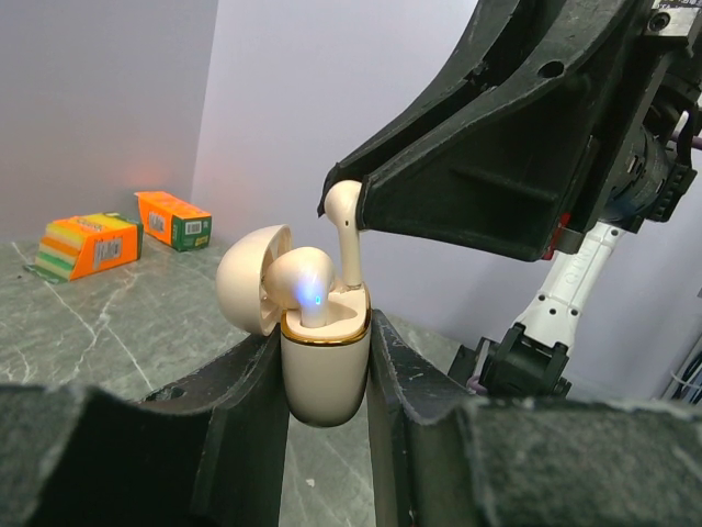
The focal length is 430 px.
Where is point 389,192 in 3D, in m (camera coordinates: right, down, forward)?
(0.012, -0.021, 0.125)

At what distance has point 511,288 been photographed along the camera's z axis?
756mm

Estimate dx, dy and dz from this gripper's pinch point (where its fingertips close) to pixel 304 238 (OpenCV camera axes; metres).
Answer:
(-0.089, -0.075, 0.752)

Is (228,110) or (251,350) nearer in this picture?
(251,350)

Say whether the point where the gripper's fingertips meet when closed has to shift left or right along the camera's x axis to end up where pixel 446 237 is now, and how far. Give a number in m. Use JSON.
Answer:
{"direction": "right", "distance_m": 0.038}

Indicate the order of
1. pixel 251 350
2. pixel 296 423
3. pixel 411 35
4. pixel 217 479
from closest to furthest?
pixel 217 479
pixel 251 350
pixel 296 423
pixel 411 35

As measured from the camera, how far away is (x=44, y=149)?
692 millimetres

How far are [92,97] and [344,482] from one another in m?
0.728

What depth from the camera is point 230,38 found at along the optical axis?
0.866 m

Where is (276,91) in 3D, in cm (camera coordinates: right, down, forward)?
(-14.5, -34.7, 85.2)

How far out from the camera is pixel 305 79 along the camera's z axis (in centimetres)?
82.1

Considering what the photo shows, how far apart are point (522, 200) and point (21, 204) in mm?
810

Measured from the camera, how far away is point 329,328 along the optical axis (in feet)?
0.335

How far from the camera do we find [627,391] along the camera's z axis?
0.719 metres

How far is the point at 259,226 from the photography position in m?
0.940

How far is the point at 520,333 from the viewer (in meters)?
0.466

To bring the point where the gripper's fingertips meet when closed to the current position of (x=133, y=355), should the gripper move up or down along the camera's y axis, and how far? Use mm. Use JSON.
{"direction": "down", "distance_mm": 90}

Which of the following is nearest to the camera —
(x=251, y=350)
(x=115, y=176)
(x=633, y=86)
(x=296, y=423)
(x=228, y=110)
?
(x=251, y=350)

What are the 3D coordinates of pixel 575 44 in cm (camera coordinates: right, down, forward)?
(7.3, -7.1, 13.7)

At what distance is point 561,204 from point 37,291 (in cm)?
66.7

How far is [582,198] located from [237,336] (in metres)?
0.525

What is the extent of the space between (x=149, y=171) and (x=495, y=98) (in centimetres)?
88.8

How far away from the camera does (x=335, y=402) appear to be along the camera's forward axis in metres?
0.106

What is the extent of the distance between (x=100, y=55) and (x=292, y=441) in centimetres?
69.1

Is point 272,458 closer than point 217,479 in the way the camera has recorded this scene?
No

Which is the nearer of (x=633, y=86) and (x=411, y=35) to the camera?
(x=633, y=86)

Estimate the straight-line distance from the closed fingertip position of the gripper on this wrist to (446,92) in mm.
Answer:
89
